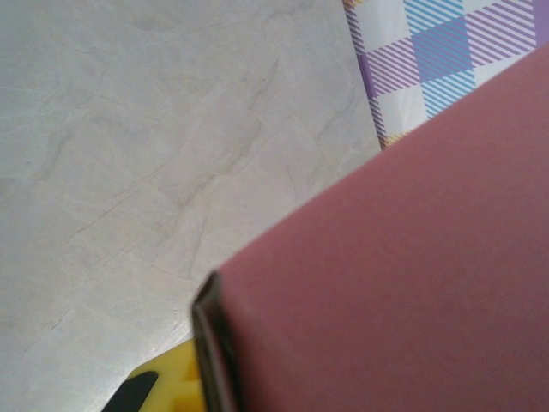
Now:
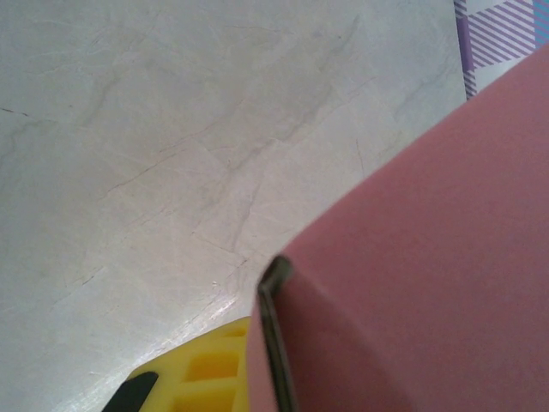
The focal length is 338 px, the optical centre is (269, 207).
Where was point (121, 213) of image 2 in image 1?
[83, 256]
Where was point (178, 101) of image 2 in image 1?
[128, 149]
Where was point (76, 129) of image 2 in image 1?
[35, 183]
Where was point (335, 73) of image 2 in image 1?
[263, 111]
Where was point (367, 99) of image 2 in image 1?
[292, 130]
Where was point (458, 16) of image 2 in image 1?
[358, 53]
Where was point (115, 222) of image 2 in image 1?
[79, 266]
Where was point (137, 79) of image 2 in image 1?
[89, 132]
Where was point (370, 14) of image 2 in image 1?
[286, 58]
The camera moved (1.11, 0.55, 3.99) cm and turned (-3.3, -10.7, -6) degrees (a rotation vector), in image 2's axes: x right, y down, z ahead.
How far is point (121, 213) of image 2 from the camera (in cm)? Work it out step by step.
Same point in image 1: (83, 256)
Lens distortion: small
With the camera's turn undone = (83, 256) rotated by (3.3, 10.7, 6) degrees = (156, 218)
Disparity in x = 156 - 121 = 35 px
Pixels from centre = 156 - 269 = -113 px
Depth = (focal length * move right - pixels from centre * move ahead) / disparity = (338 * 1.11 - (-113) * 3.99) / 35 = (375.18 - (-450.87)) / 35 = 826.05 / 35 = 23.6 cm
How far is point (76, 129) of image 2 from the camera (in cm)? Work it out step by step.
Same point in image 1: (35, 183)
Lens distortion: small
With the camera's turn undone = (35, 183) rotated by (3.3, 10.7, 6) degrees = (121, 148)
Disparity in x = 121 - 76 = 45 px
Pixels from centre = 121 - 269 = -148 px
Depth = (focal length * move right - pixels from centre * move ahead) / disparity = (338 * 1.11 - (-148) * 3.99) / 45 = (375.18 - (-590.52)) / 45 = 965.7 / 45 = 21.5 cm
